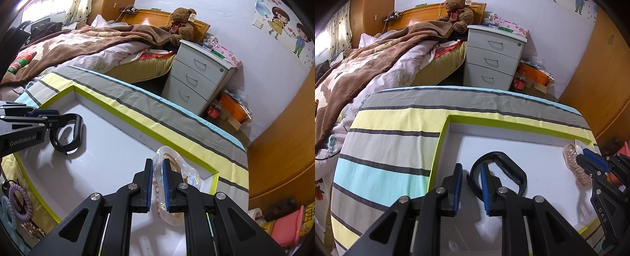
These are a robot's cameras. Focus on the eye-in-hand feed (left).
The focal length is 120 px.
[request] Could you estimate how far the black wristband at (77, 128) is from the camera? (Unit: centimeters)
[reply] Approximately 13.9 centimeters.
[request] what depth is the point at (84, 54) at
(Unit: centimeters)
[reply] Approximately 43.0 centimeters.
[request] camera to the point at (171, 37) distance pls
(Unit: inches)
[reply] Approximately 29.0 inches.
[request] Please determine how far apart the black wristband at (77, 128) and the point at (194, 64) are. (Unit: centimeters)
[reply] Approximately 83.1 centimeters.
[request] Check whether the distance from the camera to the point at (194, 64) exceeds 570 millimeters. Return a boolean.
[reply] True
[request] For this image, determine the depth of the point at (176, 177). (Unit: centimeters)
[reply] Approximately 8.6 centimeters.
